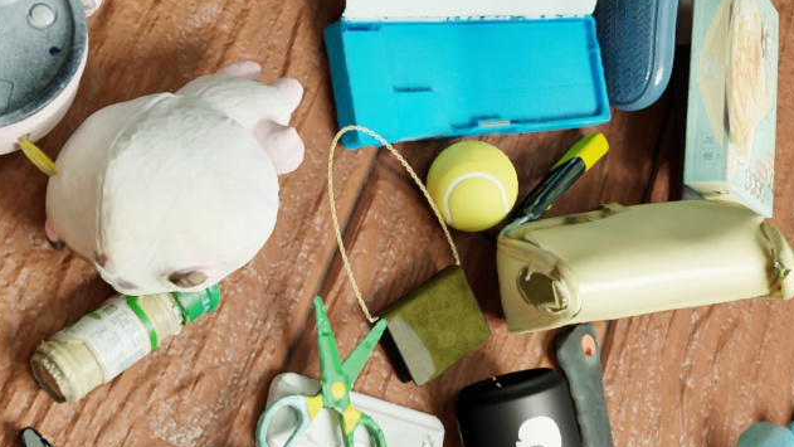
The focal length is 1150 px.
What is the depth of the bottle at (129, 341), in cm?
66.9
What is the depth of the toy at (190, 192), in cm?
67.1
